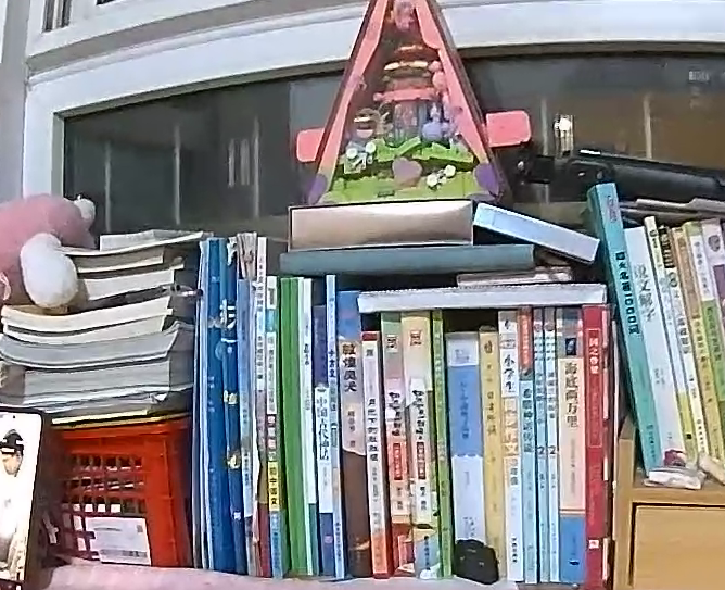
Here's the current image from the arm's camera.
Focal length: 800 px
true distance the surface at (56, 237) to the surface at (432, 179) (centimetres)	36.7
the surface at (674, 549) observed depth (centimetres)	56.1
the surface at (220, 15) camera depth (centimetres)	91.2
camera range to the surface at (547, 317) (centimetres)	64.5
